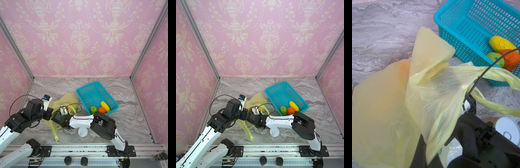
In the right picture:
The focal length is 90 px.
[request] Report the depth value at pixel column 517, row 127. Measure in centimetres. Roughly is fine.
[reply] Pixel column 517, row 127 sits about 28 cm away.
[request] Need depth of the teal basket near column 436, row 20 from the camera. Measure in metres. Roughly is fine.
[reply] It's roughly 0.29 m from the lens.
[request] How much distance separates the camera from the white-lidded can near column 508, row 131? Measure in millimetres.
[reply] Its depth is about 278 mm.
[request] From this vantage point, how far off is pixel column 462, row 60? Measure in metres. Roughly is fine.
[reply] Estimated at 0.38 m.
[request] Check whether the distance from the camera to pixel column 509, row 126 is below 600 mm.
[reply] yes
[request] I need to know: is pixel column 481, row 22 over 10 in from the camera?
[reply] yes
